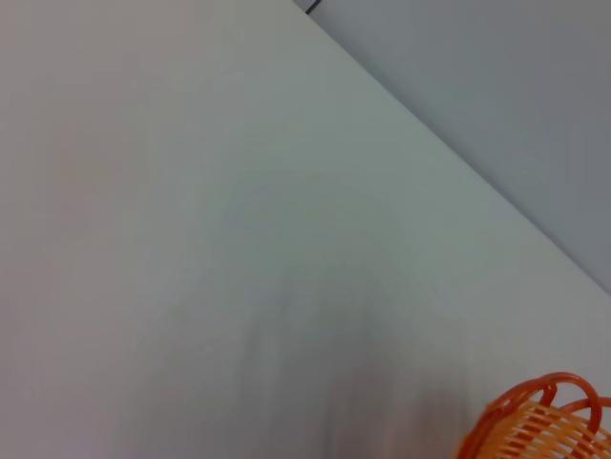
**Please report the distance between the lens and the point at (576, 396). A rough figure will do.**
0.35 m

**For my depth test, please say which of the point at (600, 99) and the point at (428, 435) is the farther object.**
the point at (600, 99)

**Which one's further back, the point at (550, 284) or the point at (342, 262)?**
the point at (550, 284)

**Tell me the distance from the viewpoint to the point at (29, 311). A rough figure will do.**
0.16 m

